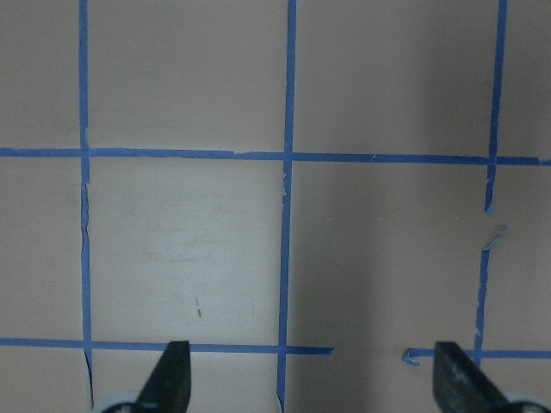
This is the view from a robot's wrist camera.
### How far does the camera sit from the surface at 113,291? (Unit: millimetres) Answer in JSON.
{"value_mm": 490}

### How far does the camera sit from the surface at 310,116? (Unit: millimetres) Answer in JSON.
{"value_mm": 470}

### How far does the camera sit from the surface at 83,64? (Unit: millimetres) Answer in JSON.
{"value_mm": 465}

